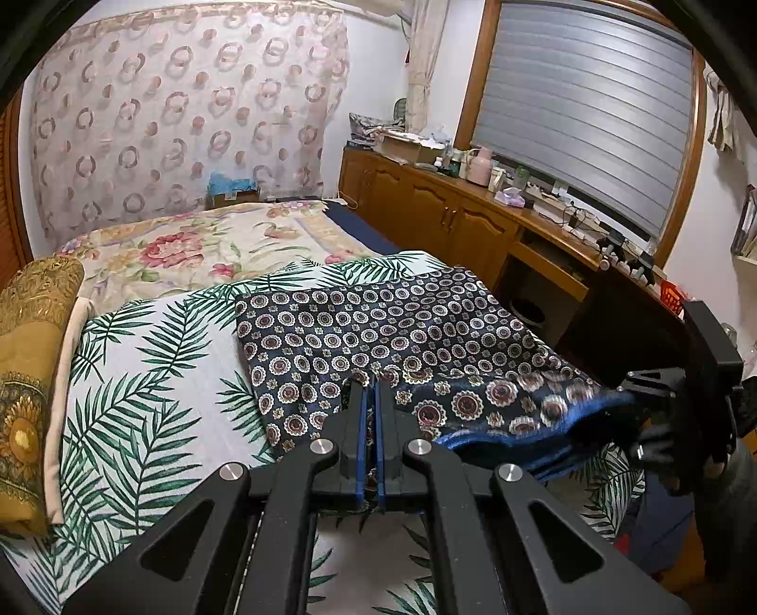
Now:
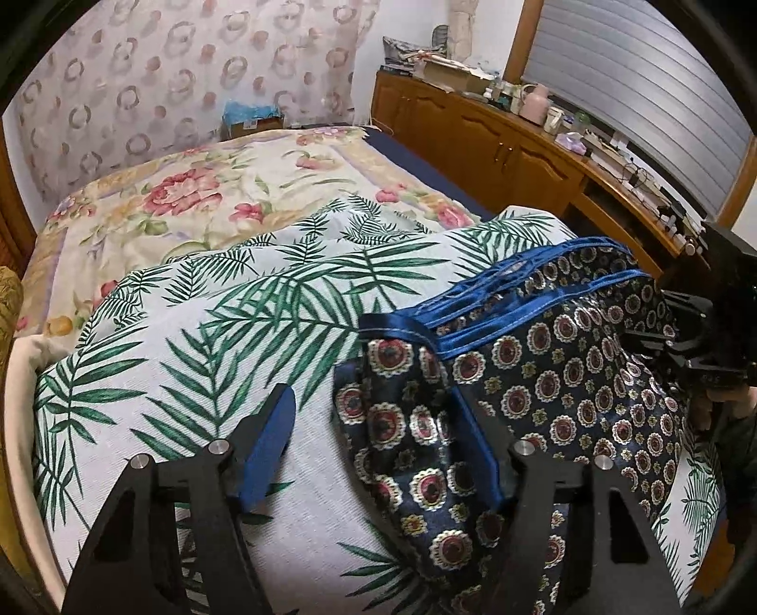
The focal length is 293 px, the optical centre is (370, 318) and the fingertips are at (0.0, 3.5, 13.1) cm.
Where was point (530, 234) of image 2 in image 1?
[390, 265]
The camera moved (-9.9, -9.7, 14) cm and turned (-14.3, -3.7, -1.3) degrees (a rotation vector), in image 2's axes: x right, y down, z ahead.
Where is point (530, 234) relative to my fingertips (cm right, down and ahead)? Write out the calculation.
Match in image 1: (390, 265)
Lens distortion: too large to triangulate
Depth by eye ≈ 24.8 cm
Right of the camera ≈ 15.7 cm
Down from the camera ≈ -8.3 cm
Offset = (right, down, depth) − fingertips = (15.7, -8.3, 24.8) − (0.0, 3.5, 13.1) = (15.7, -11.8, 11.7) cm
Is that point where the fingertips would close? no
